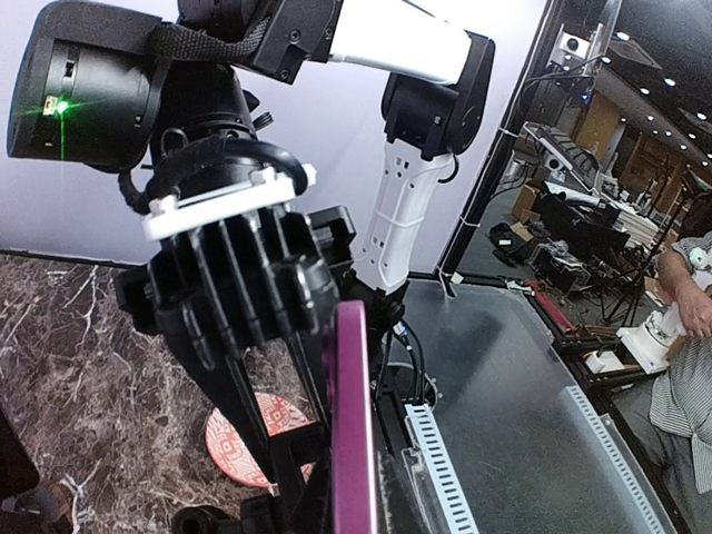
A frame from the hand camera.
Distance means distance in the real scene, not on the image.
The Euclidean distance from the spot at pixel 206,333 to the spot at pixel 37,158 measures 128 mm.
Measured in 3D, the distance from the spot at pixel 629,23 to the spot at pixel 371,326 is 4770 mm.
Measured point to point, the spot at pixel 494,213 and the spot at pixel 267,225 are 3914 mm apart.
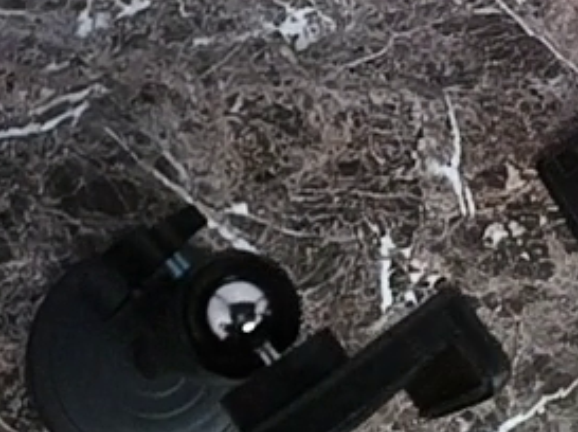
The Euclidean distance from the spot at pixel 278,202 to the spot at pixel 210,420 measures 114 mm.
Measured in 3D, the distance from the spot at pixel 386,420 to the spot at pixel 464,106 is 180 mm.
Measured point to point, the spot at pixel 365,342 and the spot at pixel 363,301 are 20 mm apart.
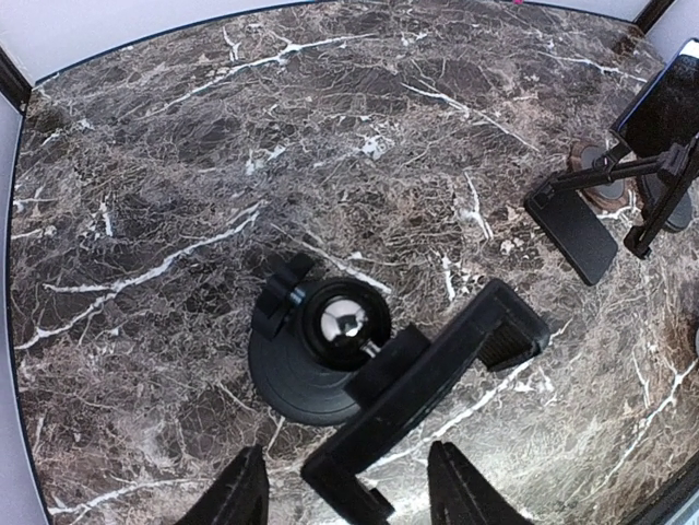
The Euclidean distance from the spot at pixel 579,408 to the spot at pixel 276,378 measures 282 mm.
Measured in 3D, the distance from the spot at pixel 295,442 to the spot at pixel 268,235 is 172 mm.
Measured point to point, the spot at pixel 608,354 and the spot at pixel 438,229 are 225 mm apart.
